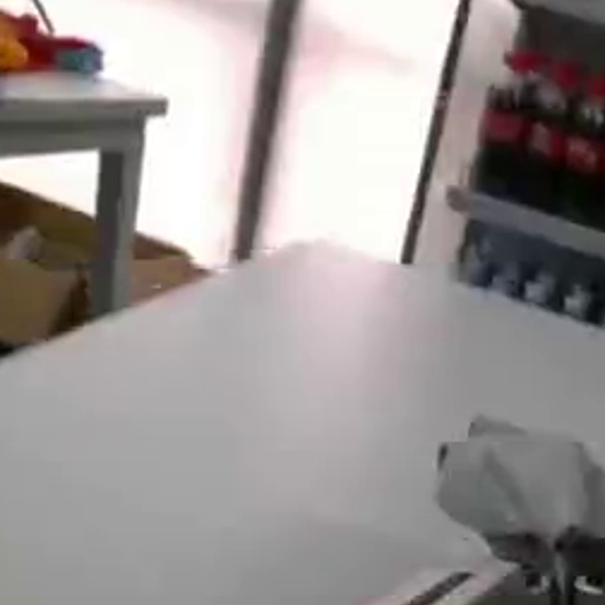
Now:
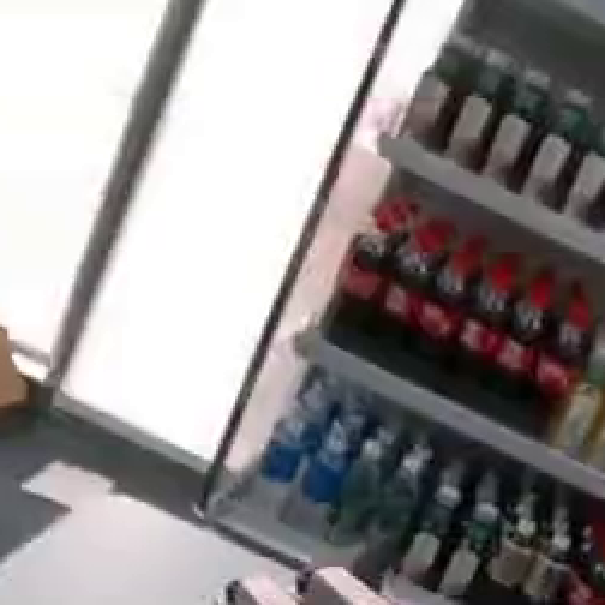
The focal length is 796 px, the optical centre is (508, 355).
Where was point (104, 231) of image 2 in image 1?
[258, 147]
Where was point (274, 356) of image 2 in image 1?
[431, 214]
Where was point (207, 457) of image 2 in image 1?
hidden
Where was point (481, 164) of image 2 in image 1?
out of view
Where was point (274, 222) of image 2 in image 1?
[410, 111]
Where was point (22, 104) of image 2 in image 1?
[170, 40]
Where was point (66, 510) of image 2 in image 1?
hidden
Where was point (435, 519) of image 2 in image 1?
hidden
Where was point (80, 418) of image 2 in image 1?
hidden
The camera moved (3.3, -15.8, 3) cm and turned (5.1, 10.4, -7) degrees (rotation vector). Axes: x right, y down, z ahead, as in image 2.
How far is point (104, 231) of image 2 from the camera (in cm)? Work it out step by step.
Same point in image 1: (258, 147)
Lens distortion: small
Without the rotation = (258, 147) rotated by (-5.1, -10.4, 7) degrees = (121, 169)
Parallax in y = 169 − 231 = -62 px
Pixels from centre = 169 − 355 = -186 px
Depth = (focal length × move down − pixels from centre × move ahead) / parallax = (796 × (-15.8) − (-186) × 3) / (-62) = (-12576.8 − (-558)) / (-62) = -12018.8 / (-62) = 193.9 cm
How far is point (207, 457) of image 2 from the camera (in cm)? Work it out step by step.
Same point in image 1: hidden, so can't triangulate
Depth ≈ 206.3 cm
